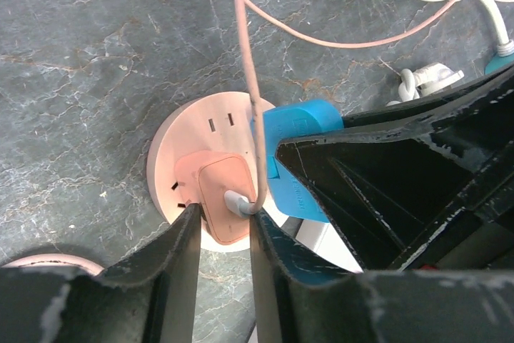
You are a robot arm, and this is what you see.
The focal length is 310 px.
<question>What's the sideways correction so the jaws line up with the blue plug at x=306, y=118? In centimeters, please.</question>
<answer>4.0 cm to the right</answer>
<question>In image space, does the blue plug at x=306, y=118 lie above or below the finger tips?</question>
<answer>above</answer>
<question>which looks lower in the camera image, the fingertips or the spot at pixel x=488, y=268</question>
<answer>the spot at pixel x=488, y=268</answer>
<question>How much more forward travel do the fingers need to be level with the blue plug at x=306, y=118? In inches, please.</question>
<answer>1.3 in</answer>
